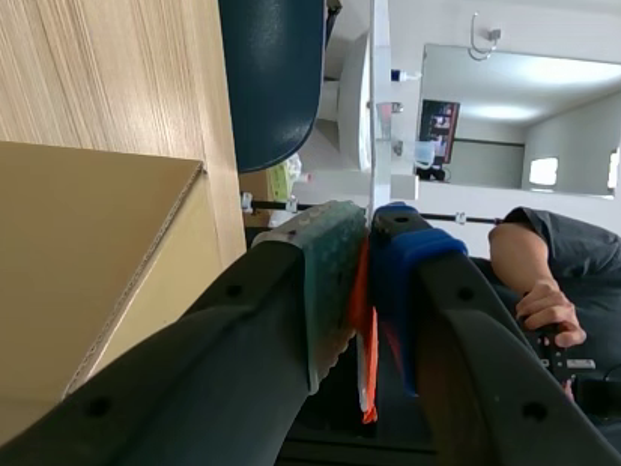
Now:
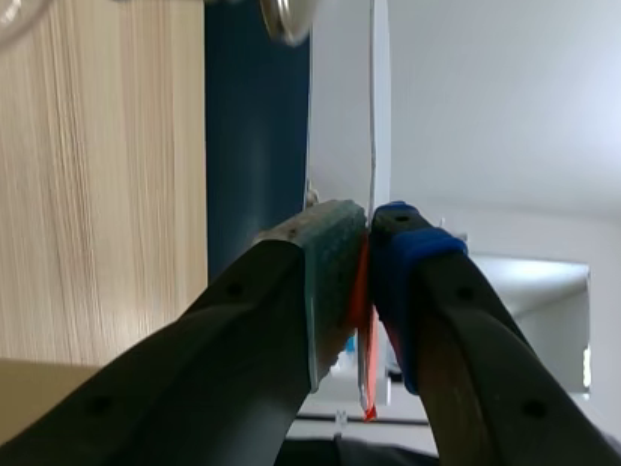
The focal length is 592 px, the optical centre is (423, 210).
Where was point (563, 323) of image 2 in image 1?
[592, 126]
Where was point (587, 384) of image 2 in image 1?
[611, 185]
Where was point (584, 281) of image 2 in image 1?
[620, 83]
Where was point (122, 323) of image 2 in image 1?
[134, 111]
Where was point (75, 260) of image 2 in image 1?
[67, 36]
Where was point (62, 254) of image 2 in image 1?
[49, 28]
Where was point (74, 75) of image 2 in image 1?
out of view
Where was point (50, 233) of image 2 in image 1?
[29, 1]
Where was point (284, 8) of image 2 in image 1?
out of view
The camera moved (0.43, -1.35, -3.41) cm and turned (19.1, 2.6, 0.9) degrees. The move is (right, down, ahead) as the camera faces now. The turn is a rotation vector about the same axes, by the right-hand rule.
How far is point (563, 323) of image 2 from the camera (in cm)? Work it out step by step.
Match in image 1: (592, 126)
Lens distortion: small
Without the rotation = (592, 126) rotated by (-19.1, -2.6, -0.9) degrees = (565, 323)
Disparity in x = 565 - 563 = 2 px, too small to triangulate
Depth by eye ≈ 270.4 cm
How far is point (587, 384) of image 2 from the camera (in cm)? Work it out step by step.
Match in image 1: (611, 185)
Lens distortion: small
Without the rotation = (611, 185) rotated by (-19.1, -2.6, -0.9) degrees = (590, 383)
Disparity in x = 590 - 587 = 3 px, too small to triangulate
Depth by eye ≈ 253.4 cm
